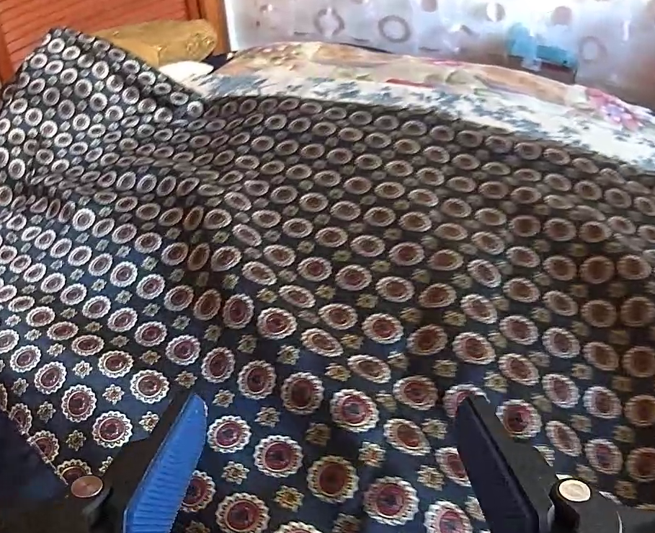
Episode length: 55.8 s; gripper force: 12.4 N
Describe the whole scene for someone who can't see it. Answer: A dark patterned cloth is spread over what looks like a bed, with a pale floral fabric showing behind it. At the back there is a gold-coloured item near some orange-brown slatted wood, and a pale, shiny sheet with circles on it. Two gripper fingers reach in from the bottom edge.
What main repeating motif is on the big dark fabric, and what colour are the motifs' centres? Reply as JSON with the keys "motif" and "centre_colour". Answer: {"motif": "round medallions with scalloped pale edges", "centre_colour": "dark red"}
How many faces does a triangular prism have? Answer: Five
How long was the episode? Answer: 55.8 s
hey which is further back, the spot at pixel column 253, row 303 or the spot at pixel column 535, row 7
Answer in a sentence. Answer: From the camera's viewpoint, the farther of the spot at pixel column 253, row 303 and the spot at pixel column 535, row 7 is the spot at pixel column 535, row 7.
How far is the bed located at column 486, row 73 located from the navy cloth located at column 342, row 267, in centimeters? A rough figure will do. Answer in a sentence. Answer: The estimated distance from the navy cloth located at column 342, row 267 to the bed located at column 486, row 73 is 124cm.
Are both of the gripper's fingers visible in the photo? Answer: Yes, both are visible.
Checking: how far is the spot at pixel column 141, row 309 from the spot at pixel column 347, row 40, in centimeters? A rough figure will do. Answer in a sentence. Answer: The spot at pixel column 141, row 309 and the spot at pixel column 347, row 40 are 210cm apart.
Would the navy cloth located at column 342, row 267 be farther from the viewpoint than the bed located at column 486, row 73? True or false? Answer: False.
